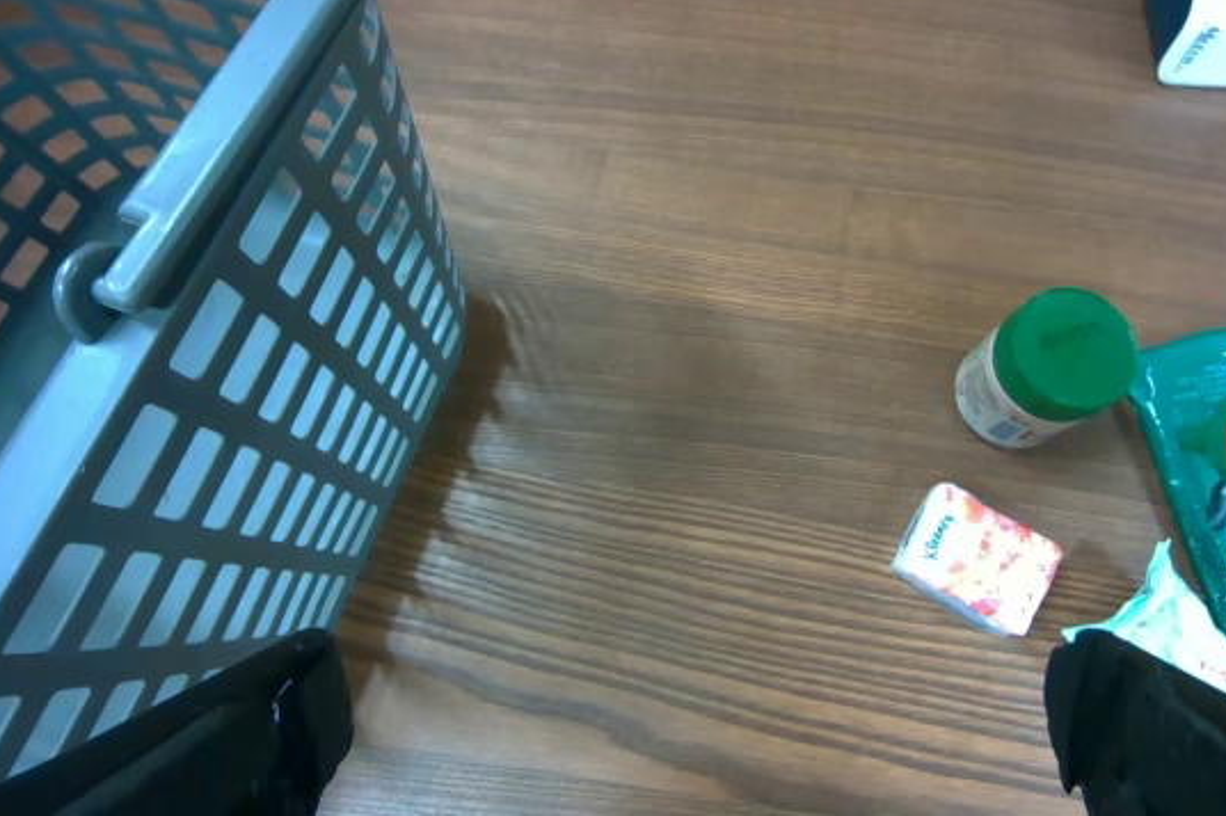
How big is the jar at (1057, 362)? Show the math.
Physical size ~ 9.9 cm
Opposite edges: (976, 430), (1120, 310)
Apparent size = sqrt((1120 - 976)**2 + (430 - 310)**2) = 187 px
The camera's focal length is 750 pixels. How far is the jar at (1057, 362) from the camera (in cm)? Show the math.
Depth = focal length * physical size / apparent size = 750 * 9.9 / 187 = 39.7 cm
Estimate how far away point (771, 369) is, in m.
0.451
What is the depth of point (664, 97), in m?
0.510
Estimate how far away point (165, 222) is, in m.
0.152
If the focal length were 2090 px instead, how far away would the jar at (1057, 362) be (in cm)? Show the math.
Depth = focal length * physical size / apparent size = 2090 * 9.9 / 187 = 110.6 cm
